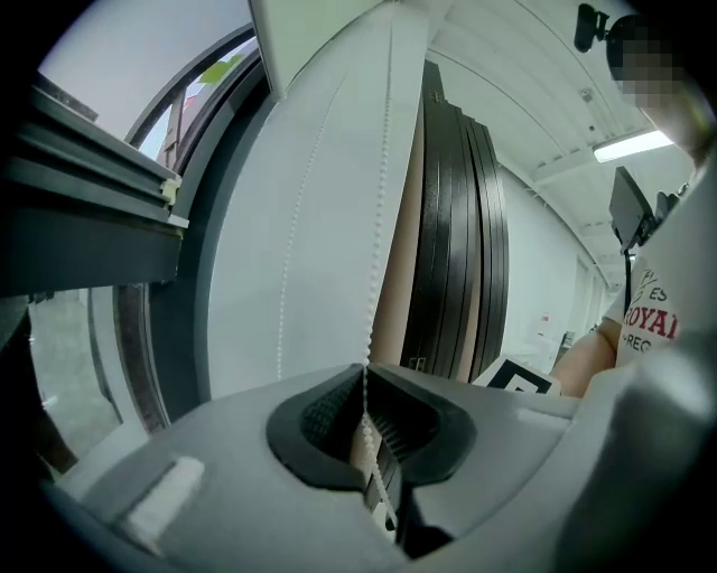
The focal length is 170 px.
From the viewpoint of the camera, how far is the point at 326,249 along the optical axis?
0.209m

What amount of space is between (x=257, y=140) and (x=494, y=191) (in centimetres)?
66.7

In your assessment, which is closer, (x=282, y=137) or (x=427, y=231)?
(x=282, y=137)

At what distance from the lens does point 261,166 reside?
19.9 cm

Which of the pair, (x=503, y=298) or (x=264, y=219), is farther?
(x=503, y=298)

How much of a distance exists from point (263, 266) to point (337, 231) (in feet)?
0.364

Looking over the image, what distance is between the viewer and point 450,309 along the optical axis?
0.429 meters

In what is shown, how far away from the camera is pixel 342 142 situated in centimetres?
20.3

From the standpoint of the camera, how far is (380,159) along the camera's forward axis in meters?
0.218

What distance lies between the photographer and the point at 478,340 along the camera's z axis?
0.449 metres

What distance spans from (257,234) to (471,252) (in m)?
0.515

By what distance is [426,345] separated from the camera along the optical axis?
0.997ft

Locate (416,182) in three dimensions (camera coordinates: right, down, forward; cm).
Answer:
(10.6, -19.2, 28.3)

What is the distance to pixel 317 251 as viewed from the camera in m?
0.209

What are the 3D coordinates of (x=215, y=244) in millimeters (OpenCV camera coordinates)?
(-202, -56, 192)

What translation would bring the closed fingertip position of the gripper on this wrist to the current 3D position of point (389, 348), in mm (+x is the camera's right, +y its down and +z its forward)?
(45, 64, 183)

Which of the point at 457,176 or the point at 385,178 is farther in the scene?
the point at 457,176

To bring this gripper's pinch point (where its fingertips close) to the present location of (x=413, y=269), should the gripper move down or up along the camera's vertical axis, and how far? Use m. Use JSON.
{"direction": "up", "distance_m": 0.080}

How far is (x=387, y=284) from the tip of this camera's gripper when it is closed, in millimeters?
188

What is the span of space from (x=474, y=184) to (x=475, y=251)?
0.722 ft

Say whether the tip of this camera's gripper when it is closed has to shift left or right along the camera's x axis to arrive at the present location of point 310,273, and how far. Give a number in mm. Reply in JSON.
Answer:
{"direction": "left", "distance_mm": 71}

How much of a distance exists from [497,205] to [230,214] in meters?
0.710

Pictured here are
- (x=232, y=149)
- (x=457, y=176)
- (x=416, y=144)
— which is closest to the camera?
(x=232, y=149)

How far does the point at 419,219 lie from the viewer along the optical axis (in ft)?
0.937

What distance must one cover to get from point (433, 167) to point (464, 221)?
215 mm

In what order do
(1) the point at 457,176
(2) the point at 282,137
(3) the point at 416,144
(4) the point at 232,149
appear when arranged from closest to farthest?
1. (4) the point at 232,149
2. (2) the point at 282,137
3. (3) the point at 416,144
4. (1) the point at 457,176

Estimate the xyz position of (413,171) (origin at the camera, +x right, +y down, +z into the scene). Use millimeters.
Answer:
(104, -217, 281)
